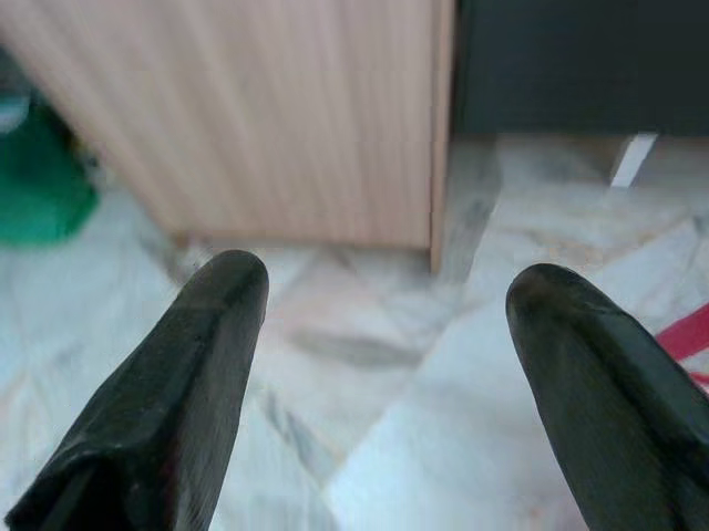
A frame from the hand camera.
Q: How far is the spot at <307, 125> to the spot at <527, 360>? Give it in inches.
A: 23.2
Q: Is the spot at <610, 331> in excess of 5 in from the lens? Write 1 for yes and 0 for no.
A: 0
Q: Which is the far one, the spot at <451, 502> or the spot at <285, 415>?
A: spot at <285, 415>
